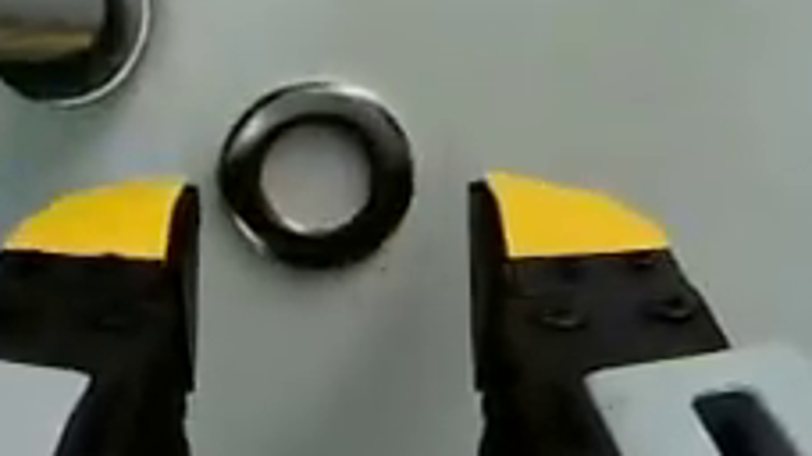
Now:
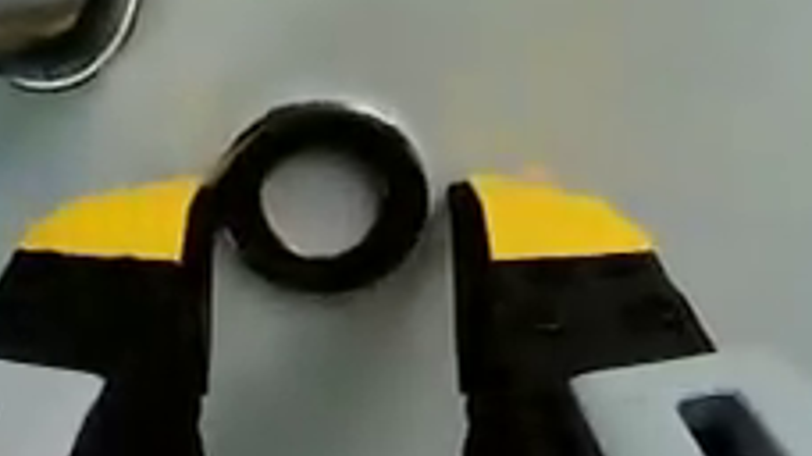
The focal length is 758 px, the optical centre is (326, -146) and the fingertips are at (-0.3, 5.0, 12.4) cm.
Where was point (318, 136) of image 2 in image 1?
[308, 113]
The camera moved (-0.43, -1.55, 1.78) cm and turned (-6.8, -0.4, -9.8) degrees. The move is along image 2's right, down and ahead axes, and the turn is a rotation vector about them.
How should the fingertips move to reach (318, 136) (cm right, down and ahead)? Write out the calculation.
In image 1: (308, 113)
Lens distortion: small
Corrected for the turn = (308, 113) rotated by (6.8, 0.4, 9.8) degrees = (279, 10)
Shift in y = 10 - 136 = -126 px
Pixels from centre = 10 - (-146) = 156 px
Depth = (focal length * move down - pixels from centre * move ahead) / shift = (758 * (-1.55) - 156 * 1.78) / (-126) = (-1174.9 - 277.68) / (-126) = -1452.58 / (-126) = 11.5 cm
Right of the camera ≈ -0.1 cm
Down from the camera ≈ 4.5 cm
From the fingertips = (right, down, depth) - fingertips = (-0.1, 4.5, 11.5) - (-0.3, 5.0, 12.4) = (0.2, -0.5, -0.9) cm
Between the fingers? yes
